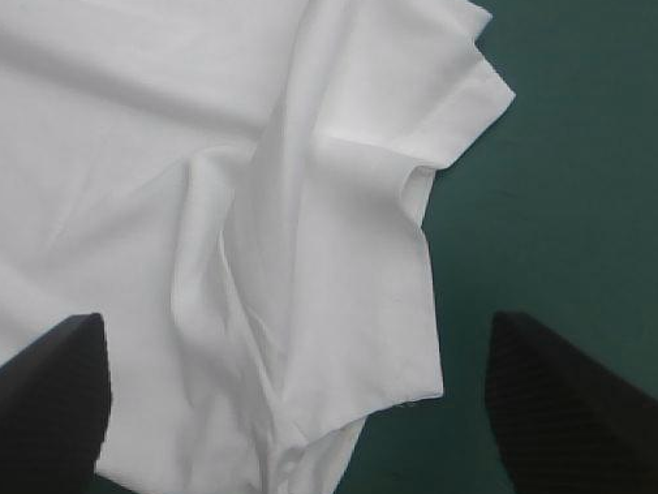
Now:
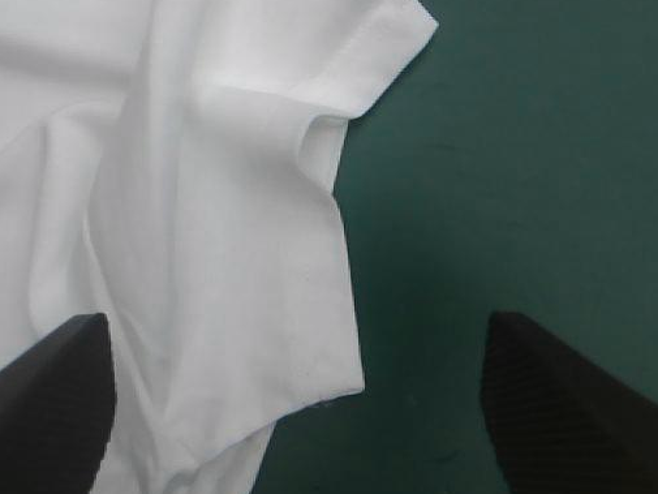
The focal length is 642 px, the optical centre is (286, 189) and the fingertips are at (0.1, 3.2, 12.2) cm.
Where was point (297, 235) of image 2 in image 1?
[392, 262]
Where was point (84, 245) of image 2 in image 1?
[219, 259]
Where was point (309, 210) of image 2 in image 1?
[402, 243]
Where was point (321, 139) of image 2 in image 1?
[415, 185]
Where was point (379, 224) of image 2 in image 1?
[460, 258]
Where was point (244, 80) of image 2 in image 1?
[353, 133]
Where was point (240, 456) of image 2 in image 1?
[336, 443]
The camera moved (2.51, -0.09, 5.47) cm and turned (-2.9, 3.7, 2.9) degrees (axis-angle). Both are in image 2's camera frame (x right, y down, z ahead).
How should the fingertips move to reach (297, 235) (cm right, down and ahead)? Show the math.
Same point in image 1: (392, 262)
Lens distortion: small
Corrected for the turn = (392, 262) rotated by (2.9, -3.7, -2.9) degrees = (352, 224)
Parallax in x = 352 - 297 = 55 px
Pixels from centre = 352 - 286 = 66 px
Depth = (focal length · move right - pixels from centre · move ahead) / parallax = (642 · 2.51 - 66 · 5.47) / 55 = (1611.42 - 361.02) / 55 = 1250.4 / 55 = 22.7 cm
Right of the camera = (x - centre x) · depth / focal length = (297 - 286) · 22.7 / 642 = 0.4 cm
Down from the camera = (y - centre y) · depth / focal length = (235 - 189) · 22.7 / 642 = 1.6 cm
Offset = (right, down, depth) - fingertips = (0.4, 1.6, 22.7) - (0.1, 3.2, 12.2) = (0.3, -1.6, 10.5) cm
Would closing now pinch that exact spot? no
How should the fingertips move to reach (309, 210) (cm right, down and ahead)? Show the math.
Same point in image 1: (402, 243)
Lens distortion: small
Corrected for the turn = (402, 243) rotated by (2.9, -3.7, -2.9) degrees = (361, 205)
Parallax in x = 361 - 309 = 52 px
Pixels from centre = 361 - 286 = 75 px
Depth = (focal length · move right - pixels from centre · move ahead) / parallax = (642 · 2.51 - 75 · 5.47) / 52 = (1611.42 - 410.25) / 52 = 1201.17 / 52 = 23.1 cm
Right of the camera = (x - centre x) · depth / focal length = (309 - 286) · 23.1 / 642 = 0.8 cm
Down from the camera = (y - centre y) · depth / focal length = (210 - 189) · 23.1 / 642 = 0.8 cm
Offset = (right, down, depth) - fingertips = (0.8, 0.8, 23.1) - (0.1, 3.2, 12.2) = (0.7, -2.4, 10.9) cm
Would closing now pinch that exact spot? no
